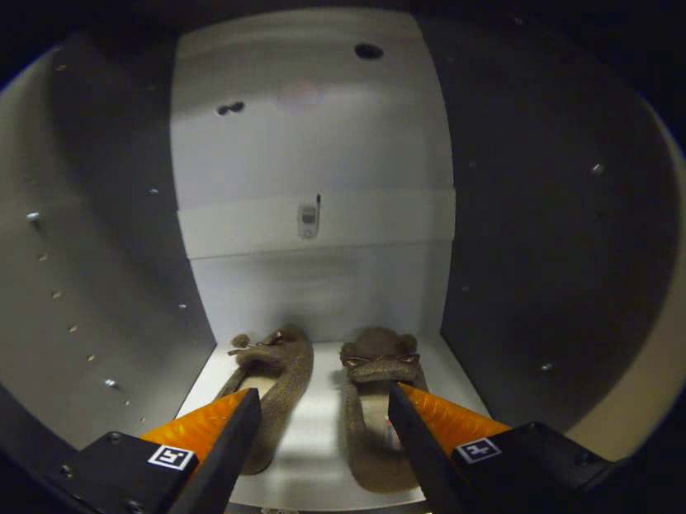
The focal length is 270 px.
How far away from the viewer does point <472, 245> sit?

27.3 cm

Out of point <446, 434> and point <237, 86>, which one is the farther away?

point <237, 86>

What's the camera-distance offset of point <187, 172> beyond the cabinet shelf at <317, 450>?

10.1 cm

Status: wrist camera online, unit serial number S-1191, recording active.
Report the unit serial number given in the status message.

S-1191

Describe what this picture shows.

A gripper with orange and black fingers reaches toward a pair of brown slippers on a white surface, between dark side panels dotted with small holes and in front of a white back panel.

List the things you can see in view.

A pair of brown slippers, a white surface, a white back panel with a small grey fitting, dark side panels with holes, and two gripper fingers with square markers.

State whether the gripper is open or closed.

The gripper is open.

